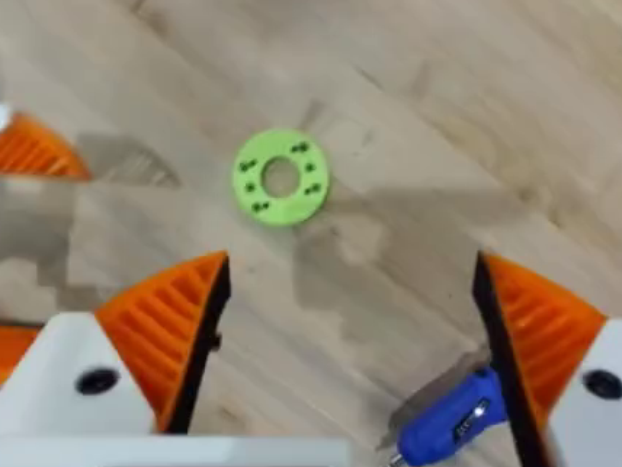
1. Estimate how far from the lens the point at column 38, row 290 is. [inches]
21.1
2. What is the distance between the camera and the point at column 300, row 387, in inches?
20.8
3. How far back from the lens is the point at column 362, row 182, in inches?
19.7
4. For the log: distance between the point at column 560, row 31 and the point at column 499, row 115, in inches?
3.7
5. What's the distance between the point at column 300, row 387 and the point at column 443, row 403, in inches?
5.5
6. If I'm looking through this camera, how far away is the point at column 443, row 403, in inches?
19.1
